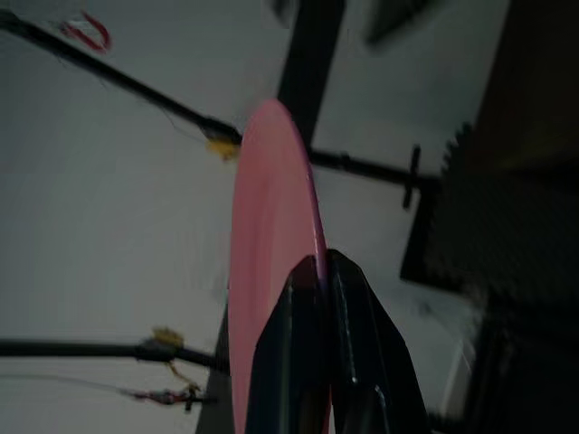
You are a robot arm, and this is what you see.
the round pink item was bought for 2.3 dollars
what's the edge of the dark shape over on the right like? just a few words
jagged, like small teeth
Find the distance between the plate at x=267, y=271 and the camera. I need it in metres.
0.214m
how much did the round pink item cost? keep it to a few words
2.3 dollars
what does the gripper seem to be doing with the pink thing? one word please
grasping
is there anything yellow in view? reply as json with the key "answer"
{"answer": "yes"}
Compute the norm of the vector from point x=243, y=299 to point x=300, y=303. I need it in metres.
0.170m
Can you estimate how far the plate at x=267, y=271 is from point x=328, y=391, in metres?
0.147m
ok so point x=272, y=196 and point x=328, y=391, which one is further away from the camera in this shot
Point x=272, y=196
